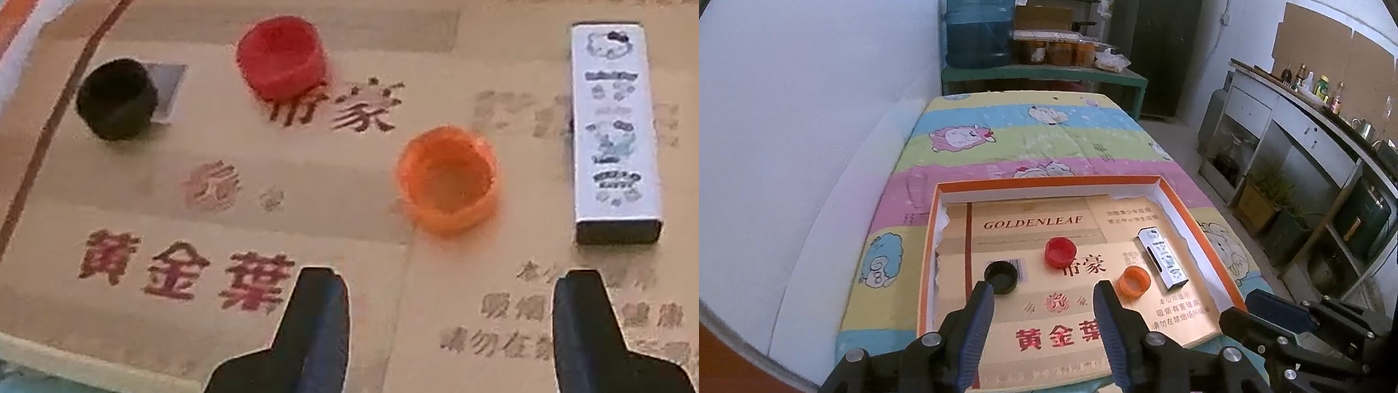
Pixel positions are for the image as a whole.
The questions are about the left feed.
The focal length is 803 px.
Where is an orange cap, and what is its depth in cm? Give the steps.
Location: (448, 179)
Edges: (438, 127), (459, 235)
Span in pixels = √((459 − 438)² + (235 − 127)²) = 110 px
Real span ≈ 3.4 cm
Distance = focal length × real span ÷ span in pixels = 803 × 3.4 ÷ 110 = 24.8 cm
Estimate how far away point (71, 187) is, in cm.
26.1
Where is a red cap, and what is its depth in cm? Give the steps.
Location: (282, 55)
Edges: (243, 77), (319, 39)
Span in pixels = √((319 − 243)² + (77 − 39)²) = 85 px
Real span ≈ 3.0 cm
Distance = focal length × real span ÷ span in pixels = 803 × 3.0 ÷ 85 = 28.3 cm
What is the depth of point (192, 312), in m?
0.225
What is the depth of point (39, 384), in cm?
21.1
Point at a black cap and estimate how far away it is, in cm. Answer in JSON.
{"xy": [115, 98], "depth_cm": 27.7}
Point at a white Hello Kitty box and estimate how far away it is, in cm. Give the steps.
Location: (614, 148)
Edges: (572, 135), (655, 132)
Span in pixels = √((655 − 572)² + (135 − 132)²) = 83 px
Real span ≈ 2.5 cm
Distance = focal length × real span ÷ span in pixels = 803 × 2.5 ÷ 83 = 24.2 cm
